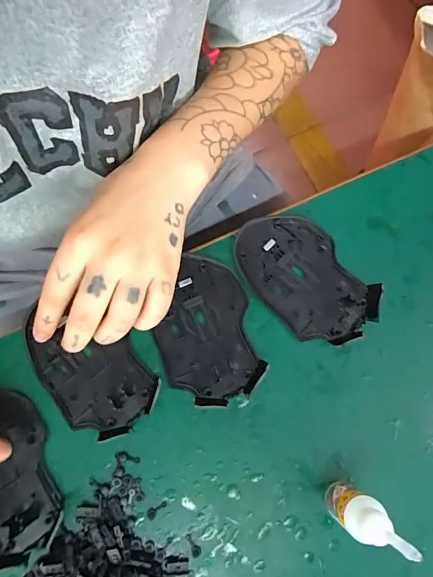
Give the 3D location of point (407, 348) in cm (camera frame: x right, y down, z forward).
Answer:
(14.3, 4.5, 30.1)

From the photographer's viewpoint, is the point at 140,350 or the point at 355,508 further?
the point at 140,350

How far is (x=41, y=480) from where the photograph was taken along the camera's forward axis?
0.867 feet

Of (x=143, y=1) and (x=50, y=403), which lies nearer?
(x=143, y=1)

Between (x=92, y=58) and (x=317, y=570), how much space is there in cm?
33.5

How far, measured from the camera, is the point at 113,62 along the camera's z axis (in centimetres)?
22.3

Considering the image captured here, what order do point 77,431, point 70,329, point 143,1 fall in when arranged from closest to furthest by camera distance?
1. point 143,1
2. point 70,329
3. point 77,431

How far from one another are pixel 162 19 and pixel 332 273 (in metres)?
0.201

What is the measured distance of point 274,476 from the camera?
0.272m

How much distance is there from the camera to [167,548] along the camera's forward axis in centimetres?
25.7

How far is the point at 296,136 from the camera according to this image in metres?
1.147

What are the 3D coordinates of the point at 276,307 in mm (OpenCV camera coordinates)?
(45, 15, 299)

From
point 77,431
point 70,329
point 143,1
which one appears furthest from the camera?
point 77,431

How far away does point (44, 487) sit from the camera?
26.4cm

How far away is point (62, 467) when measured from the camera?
269mm

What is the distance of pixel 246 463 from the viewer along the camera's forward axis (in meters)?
0.274

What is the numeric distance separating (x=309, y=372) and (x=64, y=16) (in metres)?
0.256

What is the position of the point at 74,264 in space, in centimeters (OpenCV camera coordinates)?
(-9.1, -1.5, 25.2)

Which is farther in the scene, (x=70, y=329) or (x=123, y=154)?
(x=123, y=154)

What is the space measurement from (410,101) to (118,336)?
1.732ft

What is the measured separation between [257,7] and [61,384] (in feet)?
1.011

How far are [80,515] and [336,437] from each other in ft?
0.597

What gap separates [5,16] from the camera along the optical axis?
0.181 meters
